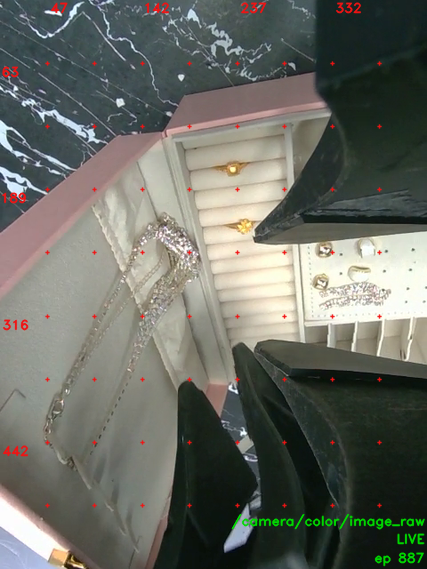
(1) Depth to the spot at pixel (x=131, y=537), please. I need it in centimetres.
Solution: 21.7
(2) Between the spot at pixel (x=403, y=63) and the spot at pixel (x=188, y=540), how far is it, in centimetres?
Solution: 19.9
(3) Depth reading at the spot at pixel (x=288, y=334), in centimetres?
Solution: 30.9
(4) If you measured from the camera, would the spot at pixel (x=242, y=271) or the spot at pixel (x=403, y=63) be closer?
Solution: spot at pixel (x=403, y=63)
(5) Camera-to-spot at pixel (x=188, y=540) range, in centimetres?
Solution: 17.5
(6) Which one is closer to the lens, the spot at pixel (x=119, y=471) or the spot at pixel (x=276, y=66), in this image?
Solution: spot at pixel (x=119, y=471)
